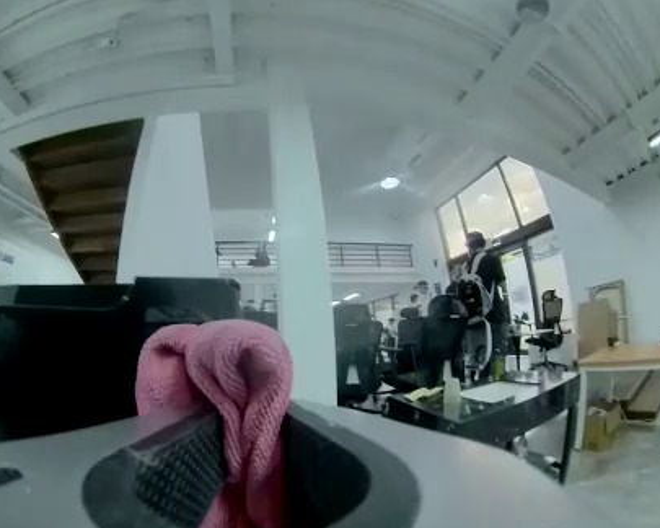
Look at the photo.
1. depth of the pink cloth at (258,422)
No need to be exact.
0.08m
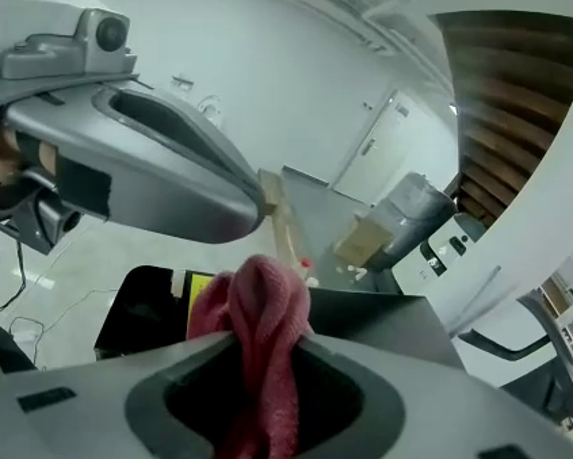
2. depth of the red cloth at (260,295)
No need to be exact.
0.10m
